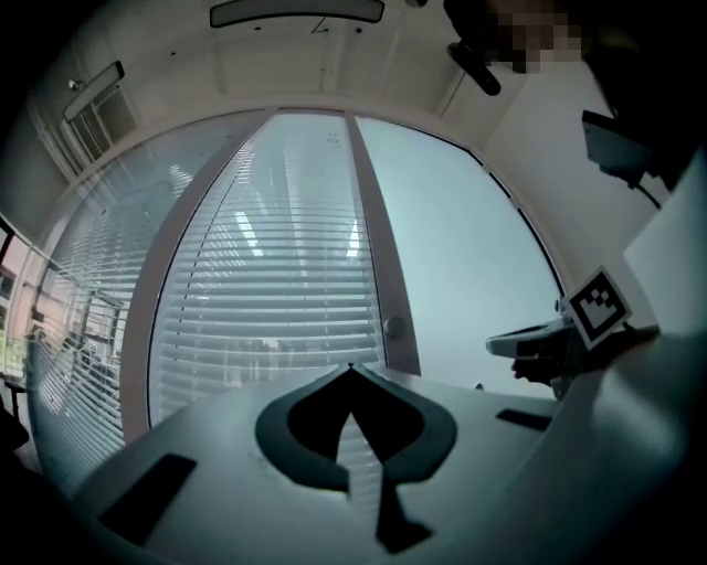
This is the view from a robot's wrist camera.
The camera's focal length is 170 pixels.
What is the distance between the camera and the spot at (249, 340)?
A. 82.1 cm
B. 32.9 cm
C. 52.0 cm
D. 20.8 cm
Answer: D. 20.8 cm
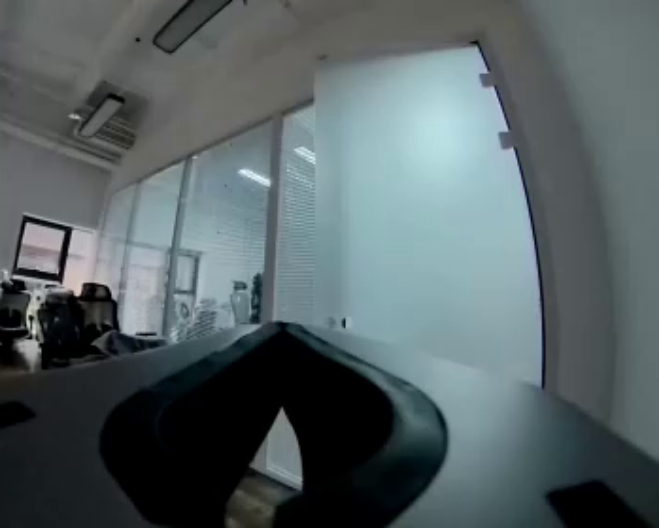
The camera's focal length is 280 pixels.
What is the distance between the camera and the spot at (153, 274)?
A. 247.7 cm
B. 389.2 cm
Answer: A. 247.7 cm
